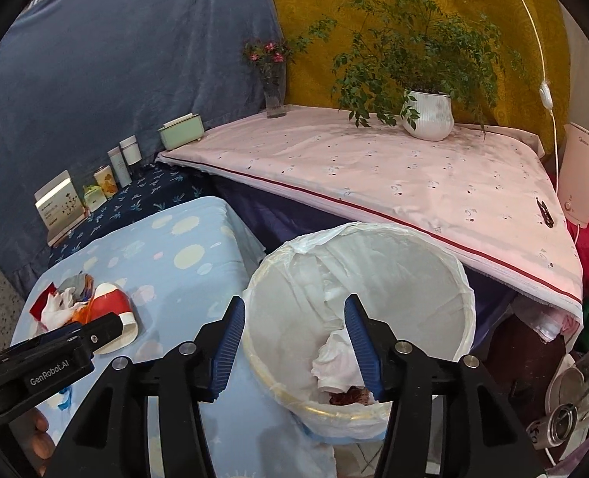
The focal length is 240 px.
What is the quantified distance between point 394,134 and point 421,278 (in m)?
0.495

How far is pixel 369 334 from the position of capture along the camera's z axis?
84 millimetres

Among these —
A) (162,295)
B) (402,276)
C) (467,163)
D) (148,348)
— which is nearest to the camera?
(148,348)

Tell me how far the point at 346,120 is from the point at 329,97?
0.325 meters

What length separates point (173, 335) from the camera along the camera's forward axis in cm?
23.9

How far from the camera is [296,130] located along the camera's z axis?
751mm

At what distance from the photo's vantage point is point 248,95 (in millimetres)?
1116

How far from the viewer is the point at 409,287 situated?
1.044 ft

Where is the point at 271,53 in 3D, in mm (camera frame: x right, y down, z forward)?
(-103, -838, 843)

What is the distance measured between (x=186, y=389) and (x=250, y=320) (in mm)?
185

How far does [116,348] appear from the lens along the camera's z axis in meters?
0.223

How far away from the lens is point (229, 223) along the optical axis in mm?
446

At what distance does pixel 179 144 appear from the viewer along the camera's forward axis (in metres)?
0.878

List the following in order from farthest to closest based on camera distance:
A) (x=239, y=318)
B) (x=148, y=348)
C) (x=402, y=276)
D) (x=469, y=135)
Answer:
(x=469, y=135), (x=402, y=276), (x=148, y=348), (x=239, y=318)

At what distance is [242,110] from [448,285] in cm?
126.8

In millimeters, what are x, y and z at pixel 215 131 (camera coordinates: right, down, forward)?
(-366, -501, 991)

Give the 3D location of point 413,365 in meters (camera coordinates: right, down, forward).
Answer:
(0.039, 0.041, 0.064)

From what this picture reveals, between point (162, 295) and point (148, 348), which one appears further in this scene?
point (162, 295)

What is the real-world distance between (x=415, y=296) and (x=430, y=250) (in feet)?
0.279

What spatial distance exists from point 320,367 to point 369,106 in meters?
0.625

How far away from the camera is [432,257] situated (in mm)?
264

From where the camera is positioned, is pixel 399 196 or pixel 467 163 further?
pixel 467 163

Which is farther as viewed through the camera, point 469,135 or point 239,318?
point 469,135
